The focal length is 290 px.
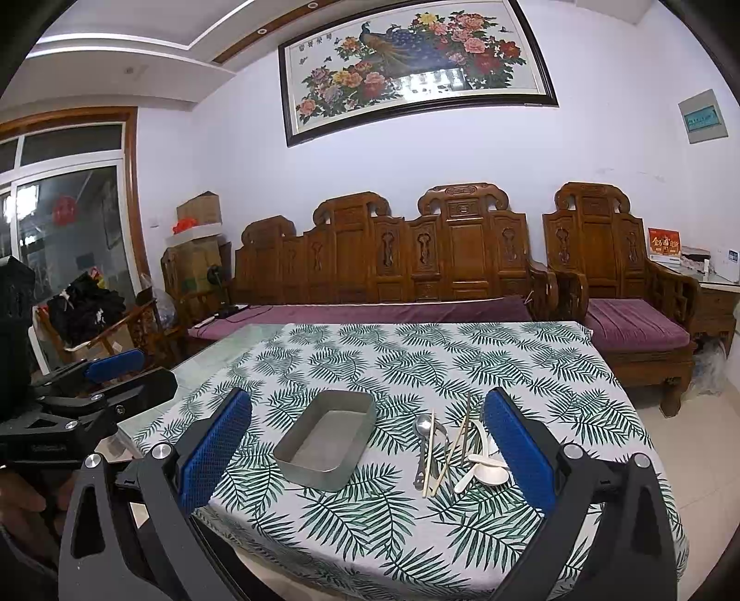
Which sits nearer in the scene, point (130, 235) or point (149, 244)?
point (130, 235)

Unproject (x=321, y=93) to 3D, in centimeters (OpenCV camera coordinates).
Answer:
(-32.3, -151.5, 152.8)

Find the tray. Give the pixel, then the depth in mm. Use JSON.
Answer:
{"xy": [325, 445], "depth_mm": 480}

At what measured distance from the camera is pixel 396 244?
5.414 ft

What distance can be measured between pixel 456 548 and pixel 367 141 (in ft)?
6.24

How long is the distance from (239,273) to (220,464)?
233.0 centimetres

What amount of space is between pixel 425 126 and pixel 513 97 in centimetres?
59.3

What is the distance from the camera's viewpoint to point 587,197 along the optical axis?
3.793 feet

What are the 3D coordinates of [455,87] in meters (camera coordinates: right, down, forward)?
(0.518, -1.337, 1.249)

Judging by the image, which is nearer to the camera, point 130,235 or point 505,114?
point 505,114

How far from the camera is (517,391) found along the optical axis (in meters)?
0.54

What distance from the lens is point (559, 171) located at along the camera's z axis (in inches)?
47.62

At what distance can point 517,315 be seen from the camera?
120.6 centimetres

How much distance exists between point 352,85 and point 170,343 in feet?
7.15

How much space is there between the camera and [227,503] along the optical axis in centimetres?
34.6

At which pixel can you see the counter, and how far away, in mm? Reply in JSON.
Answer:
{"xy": [508, 370], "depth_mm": 621}

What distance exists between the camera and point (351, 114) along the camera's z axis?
1526mm

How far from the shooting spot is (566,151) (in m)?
1.15
